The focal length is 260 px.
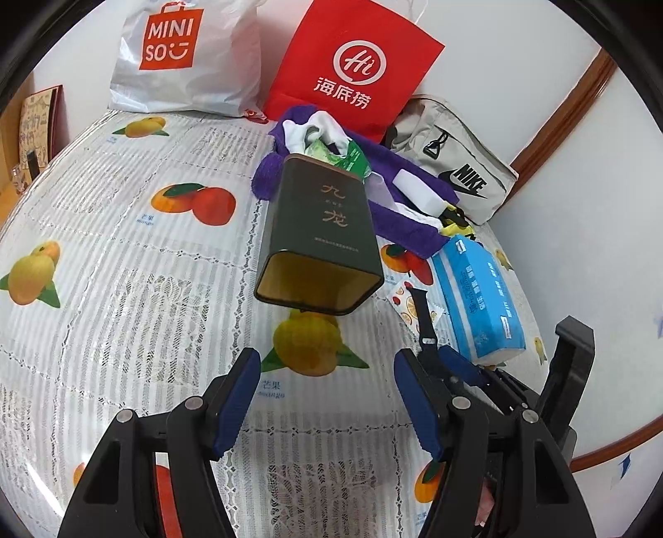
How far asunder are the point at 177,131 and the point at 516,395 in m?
0.482

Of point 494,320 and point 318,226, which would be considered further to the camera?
point 494,320

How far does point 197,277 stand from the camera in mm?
172

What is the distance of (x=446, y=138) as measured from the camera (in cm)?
39.4

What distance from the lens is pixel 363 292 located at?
0.598 ft

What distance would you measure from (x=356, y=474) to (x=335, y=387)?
0.069m

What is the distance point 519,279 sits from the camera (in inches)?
24.03

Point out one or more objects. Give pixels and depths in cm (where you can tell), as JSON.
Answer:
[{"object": "white Miniso bag", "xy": [182, 57]}, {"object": "dark tin", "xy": [318, 235], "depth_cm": 15.8}]

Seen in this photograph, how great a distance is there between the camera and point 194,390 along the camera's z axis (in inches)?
5.17

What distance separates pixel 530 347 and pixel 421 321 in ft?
1.048

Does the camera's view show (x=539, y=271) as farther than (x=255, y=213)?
Yes

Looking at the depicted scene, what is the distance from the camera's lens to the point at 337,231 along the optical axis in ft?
0.548

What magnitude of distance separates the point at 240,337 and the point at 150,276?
0.082m

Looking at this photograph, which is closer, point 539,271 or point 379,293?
point 379,293

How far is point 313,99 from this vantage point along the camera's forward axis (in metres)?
0.341

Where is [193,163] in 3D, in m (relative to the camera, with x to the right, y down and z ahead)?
(-0.149, -0.138, 0.230)

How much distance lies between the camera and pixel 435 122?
0.386 meters

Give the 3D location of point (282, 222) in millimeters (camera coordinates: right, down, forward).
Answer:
(-28, -41, 154)
